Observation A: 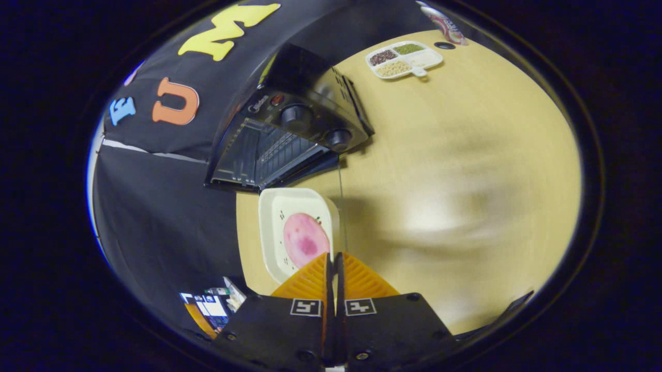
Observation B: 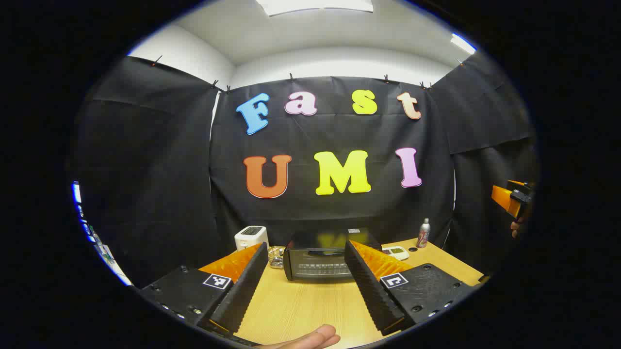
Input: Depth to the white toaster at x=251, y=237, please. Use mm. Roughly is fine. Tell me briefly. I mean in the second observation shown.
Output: Looks like 579 millimetres.
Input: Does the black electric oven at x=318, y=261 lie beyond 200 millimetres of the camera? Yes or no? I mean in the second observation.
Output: Yes.
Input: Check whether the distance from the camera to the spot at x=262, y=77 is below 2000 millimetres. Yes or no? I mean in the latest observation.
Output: Yes.
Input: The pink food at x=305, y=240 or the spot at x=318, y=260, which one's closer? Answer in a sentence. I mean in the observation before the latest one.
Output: The spot at x=318, y=260 is closer to the camera.
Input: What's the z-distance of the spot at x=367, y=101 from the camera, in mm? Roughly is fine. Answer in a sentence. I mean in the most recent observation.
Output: The camera is 963 millimetres from the spot at x=367, y=101.
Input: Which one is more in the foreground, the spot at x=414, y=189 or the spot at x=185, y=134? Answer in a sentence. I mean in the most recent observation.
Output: The nearer one is the spot at x=185, y=134.
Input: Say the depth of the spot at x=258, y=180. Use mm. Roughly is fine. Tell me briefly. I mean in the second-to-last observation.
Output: Somewhere near 404 millimetres.
